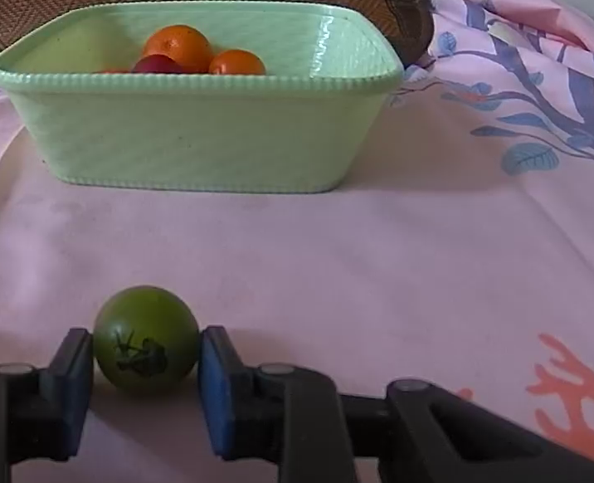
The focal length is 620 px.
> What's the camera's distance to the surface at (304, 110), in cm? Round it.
23 centimeters.
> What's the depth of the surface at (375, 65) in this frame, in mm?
278 millimeters.
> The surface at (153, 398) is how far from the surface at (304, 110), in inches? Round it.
5 inches.
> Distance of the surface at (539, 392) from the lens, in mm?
170 millimeters.
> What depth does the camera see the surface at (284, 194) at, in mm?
255 millimeters.
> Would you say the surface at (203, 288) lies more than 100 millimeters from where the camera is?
Yep.
